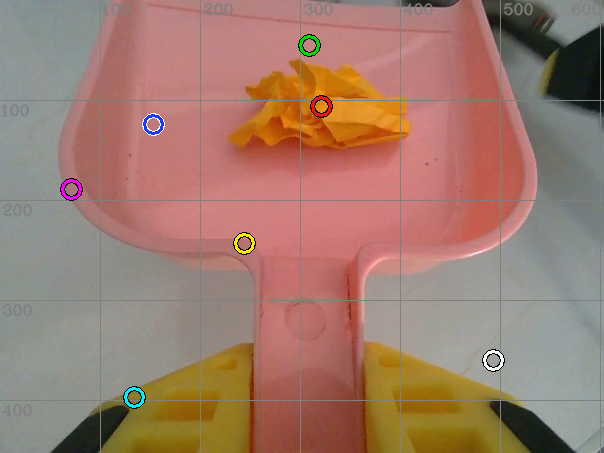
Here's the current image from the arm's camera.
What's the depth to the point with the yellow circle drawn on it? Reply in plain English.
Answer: Close to 8.9 cm.
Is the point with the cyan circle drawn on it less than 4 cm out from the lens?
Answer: No
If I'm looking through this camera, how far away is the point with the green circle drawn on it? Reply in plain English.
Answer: Maybe 15.2 cm.
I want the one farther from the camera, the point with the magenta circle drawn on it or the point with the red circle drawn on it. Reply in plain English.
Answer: The point with the red circle drawn on it is more distant.
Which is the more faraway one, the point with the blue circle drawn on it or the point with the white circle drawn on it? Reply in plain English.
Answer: It's the point with the white circle drawn on it.
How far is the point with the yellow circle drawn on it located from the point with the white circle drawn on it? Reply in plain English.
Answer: 25.9 cm
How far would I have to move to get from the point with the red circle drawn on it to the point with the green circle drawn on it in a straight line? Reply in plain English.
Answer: About 3.3 cm, straight-line.
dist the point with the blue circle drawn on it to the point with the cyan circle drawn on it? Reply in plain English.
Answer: Straight line: 10.3 cm.
